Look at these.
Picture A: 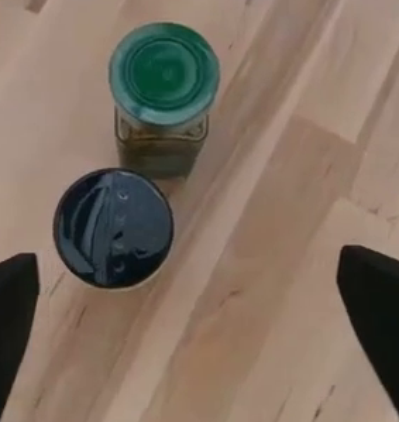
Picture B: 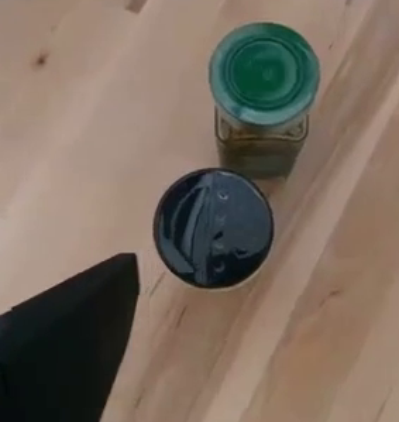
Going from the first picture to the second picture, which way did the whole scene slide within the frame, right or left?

right

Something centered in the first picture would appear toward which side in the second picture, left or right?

right

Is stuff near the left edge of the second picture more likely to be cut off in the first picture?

yes

